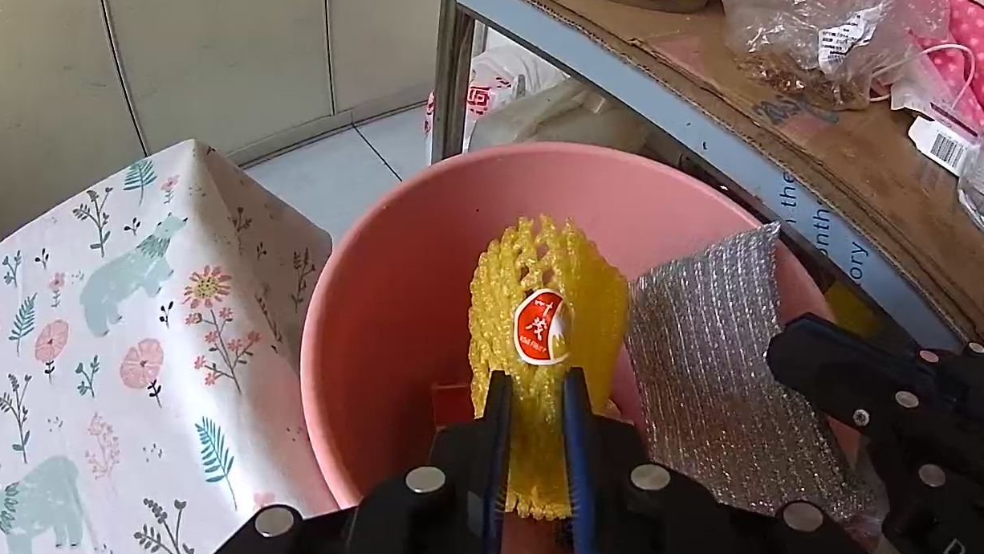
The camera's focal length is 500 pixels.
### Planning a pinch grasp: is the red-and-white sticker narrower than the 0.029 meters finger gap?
Yes.

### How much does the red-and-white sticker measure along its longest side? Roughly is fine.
0.02 meters.

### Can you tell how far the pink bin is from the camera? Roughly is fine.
0.21 meters.

